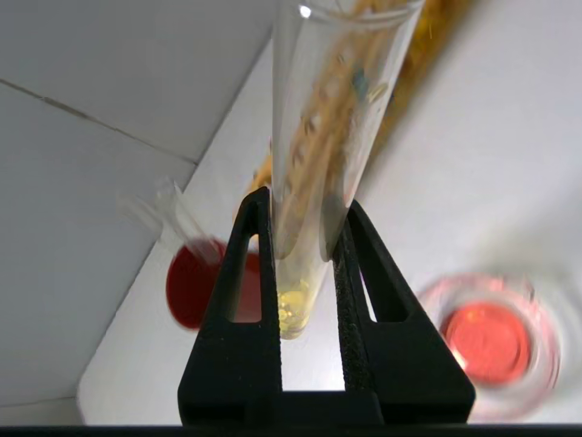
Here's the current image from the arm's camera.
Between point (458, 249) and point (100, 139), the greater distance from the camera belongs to point (100, 139).
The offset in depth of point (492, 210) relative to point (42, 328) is -19cm.
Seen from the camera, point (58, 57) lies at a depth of 35cm.
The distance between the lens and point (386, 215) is 35cm.
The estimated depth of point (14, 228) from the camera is 40cm.
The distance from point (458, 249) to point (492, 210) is 4cm.
